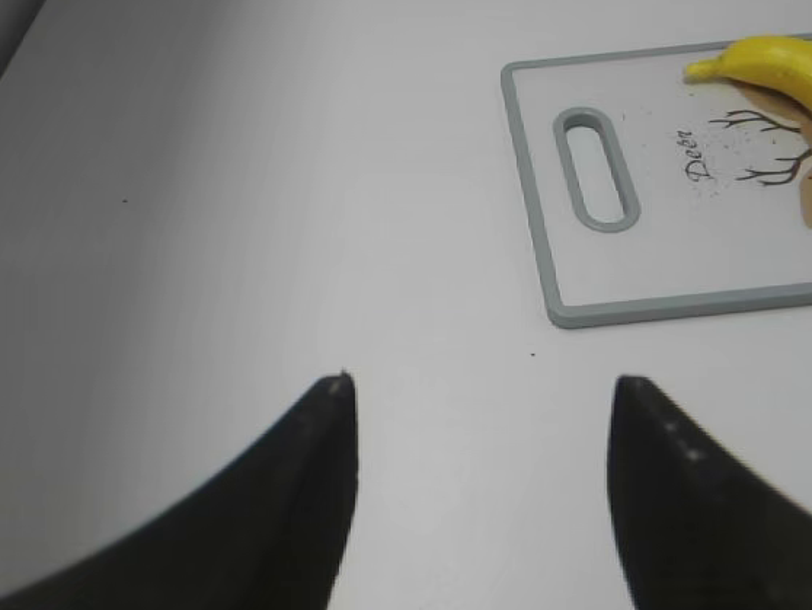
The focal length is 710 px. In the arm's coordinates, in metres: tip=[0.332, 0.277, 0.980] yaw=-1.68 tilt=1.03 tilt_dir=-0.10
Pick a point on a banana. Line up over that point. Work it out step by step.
Banana: at (803, 70)
Where the gripper would land: below the picture
Gap right in the picture ≈ 0.209 m
Gap up in the picture ≈ 0.328 m
Picture right, in the arm's axes = (cos(yaw), sin(yaw)) = (cos(-1.68), sin(-1.68)) = (-0.109, -0.994)
Picture up, in the arm's axes = (-sin(yaw), cos(yaw)) = (0.994, -0.109)
Move = gap right × picture right + gap up × picture up = 0.209 × (-0.109, -0.994) + 0.328 × (0.994, -0.109) = (0.303, -0.243) m
Target = tip + move = (0.332, 0.277) + (0.303, -0.243) = (0.635, 0.034) m
Length of the move = √(0.303² + (-0.243)²) = 0.388 m
Lined up before the move (within 0.02 m)? 0.388 ≥ 0.02, so no
